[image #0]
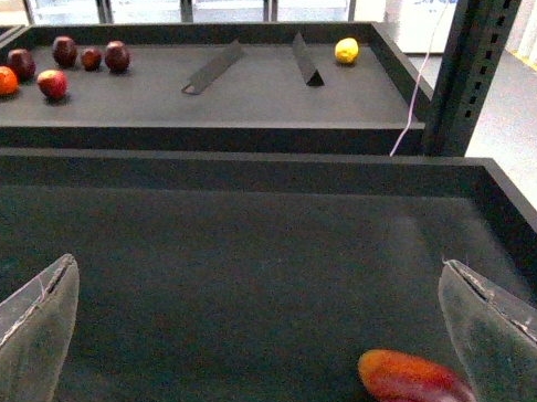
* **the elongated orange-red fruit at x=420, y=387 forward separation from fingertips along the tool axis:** 20 cm
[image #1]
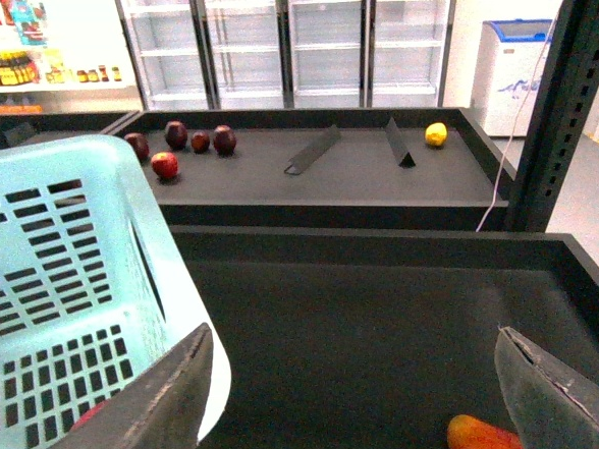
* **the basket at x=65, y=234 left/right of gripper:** Left
